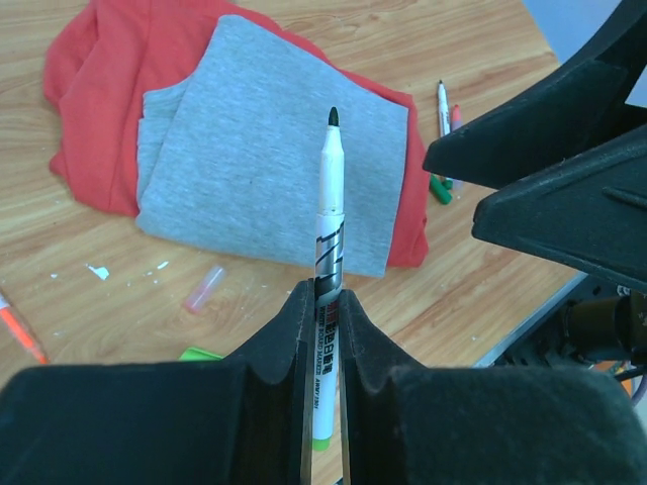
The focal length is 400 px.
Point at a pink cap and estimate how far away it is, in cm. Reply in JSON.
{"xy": [196, 300], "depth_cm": 29.5}
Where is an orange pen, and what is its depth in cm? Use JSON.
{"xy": [16, 325], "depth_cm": 25.2}
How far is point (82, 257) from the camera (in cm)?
28.0
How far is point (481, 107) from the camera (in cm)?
46.7
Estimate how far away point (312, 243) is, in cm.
31.2
